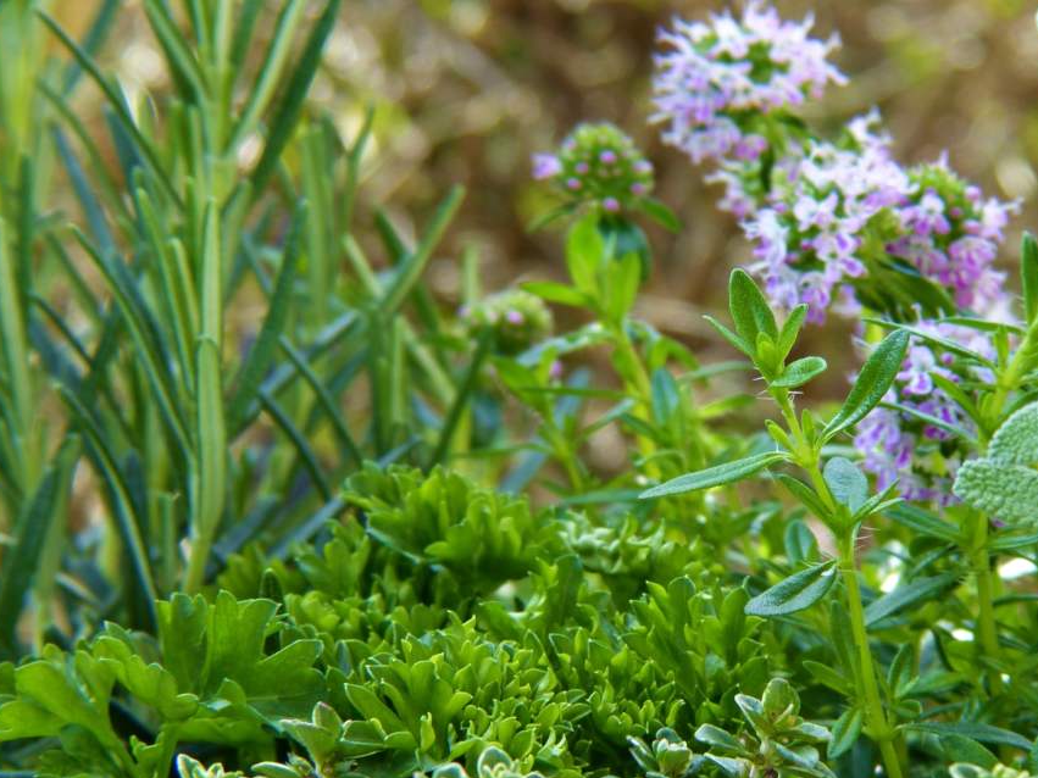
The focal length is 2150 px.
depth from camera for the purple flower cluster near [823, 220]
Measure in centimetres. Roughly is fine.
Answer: 28 centimetres, roughly.
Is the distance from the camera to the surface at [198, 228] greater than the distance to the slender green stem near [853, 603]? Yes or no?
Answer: yes
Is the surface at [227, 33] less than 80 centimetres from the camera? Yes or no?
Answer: yes
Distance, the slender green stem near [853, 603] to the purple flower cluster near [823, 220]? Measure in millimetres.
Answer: My estimate is 60 millimetres.
